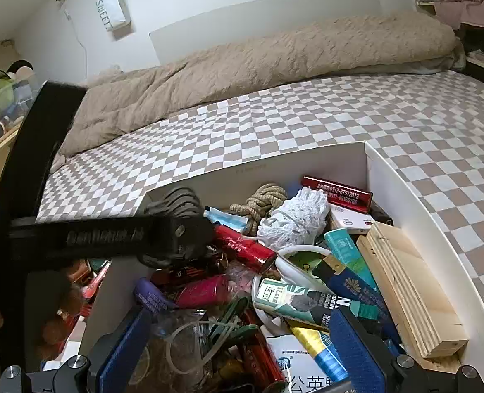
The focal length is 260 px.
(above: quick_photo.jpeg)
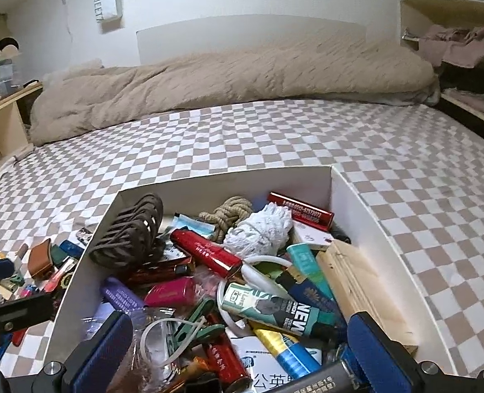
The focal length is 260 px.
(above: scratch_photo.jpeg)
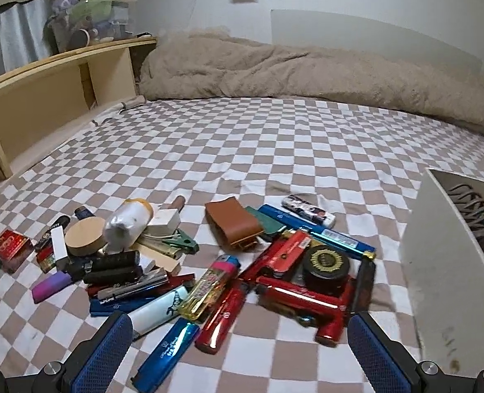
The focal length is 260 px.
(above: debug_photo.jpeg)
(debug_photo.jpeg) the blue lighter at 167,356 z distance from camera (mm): 174
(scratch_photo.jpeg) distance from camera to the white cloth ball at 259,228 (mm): 242
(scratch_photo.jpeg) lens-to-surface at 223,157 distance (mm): 582
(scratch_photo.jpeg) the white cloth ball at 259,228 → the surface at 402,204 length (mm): 307
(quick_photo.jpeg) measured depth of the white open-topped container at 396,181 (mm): 196
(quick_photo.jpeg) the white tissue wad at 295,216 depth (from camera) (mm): 222
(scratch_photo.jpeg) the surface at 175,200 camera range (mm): 299
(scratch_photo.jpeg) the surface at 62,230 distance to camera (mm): 416
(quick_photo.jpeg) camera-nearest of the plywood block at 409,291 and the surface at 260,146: plywood block at 409,291
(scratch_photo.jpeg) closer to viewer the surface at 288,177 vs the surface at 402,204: surface at 288,177
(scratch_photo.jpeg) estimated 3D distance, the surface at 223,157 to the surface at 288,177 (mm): 308
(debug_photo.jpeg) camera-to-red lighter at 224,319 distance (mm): 207
